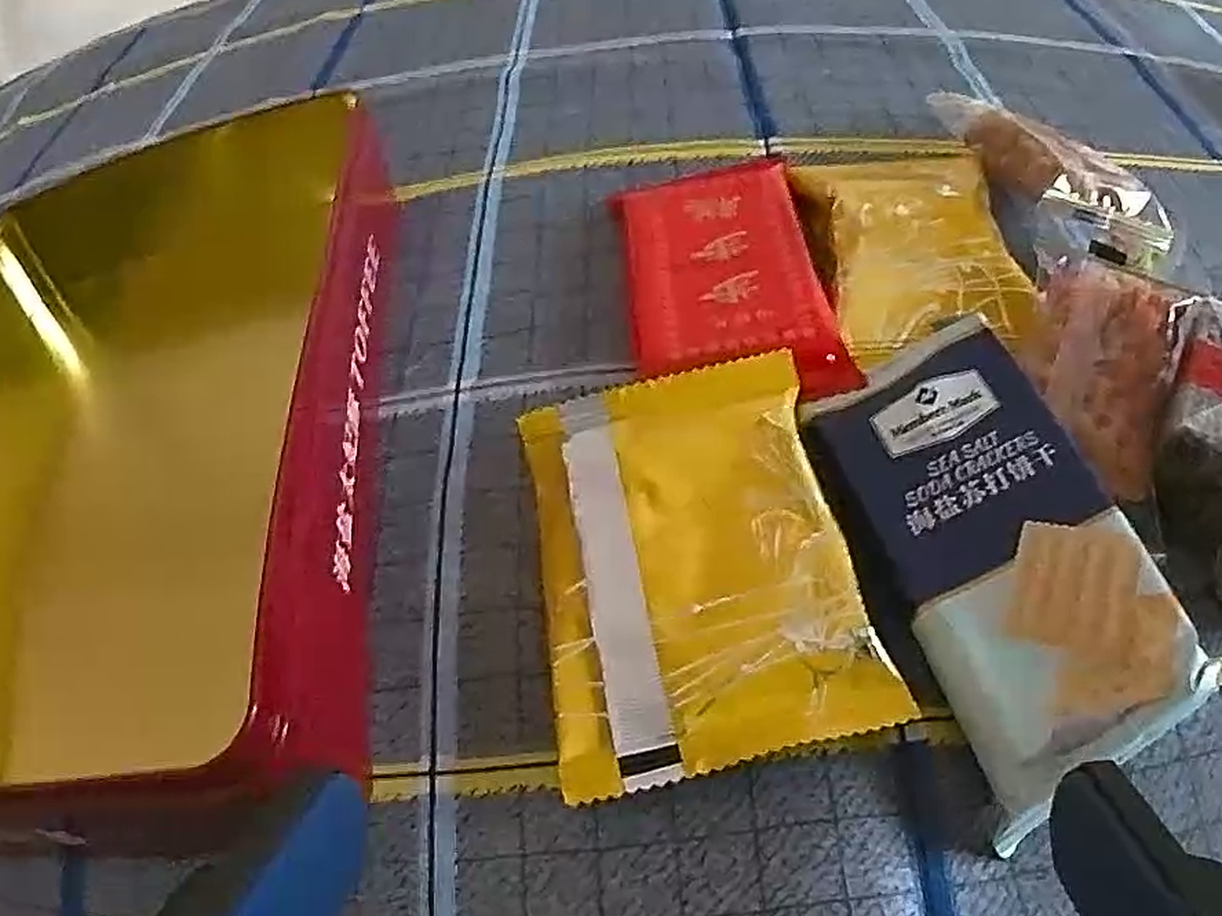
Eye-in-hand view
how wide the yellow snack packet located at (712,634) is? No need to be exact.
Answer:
7 centimeters.
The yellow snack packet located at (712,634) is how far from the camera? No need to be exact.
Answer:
18 centimeters.
